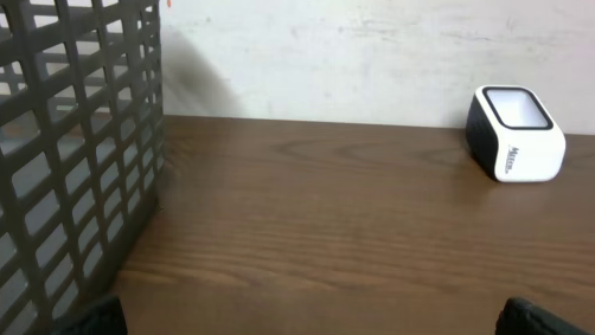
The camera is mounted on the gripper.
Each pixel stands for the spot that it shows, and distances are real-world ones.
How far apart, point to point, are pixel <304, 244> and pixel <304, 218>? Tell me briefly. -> Approximately 0.041 metres.
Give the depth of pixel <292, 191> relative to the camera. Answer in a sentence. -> It's roughly 0.443 metres from the lens.
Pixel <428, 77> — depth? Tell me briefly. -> 0.577 metres or so.
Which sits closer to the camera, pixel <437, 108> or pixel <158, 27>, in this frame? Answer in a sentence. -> The nearer one is pixel <158, 27>.
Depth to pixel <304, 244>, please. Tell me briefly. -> Estimated at 0.363 metres.
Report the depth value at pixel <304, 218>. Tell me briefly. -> Looks like 0.398 metres.
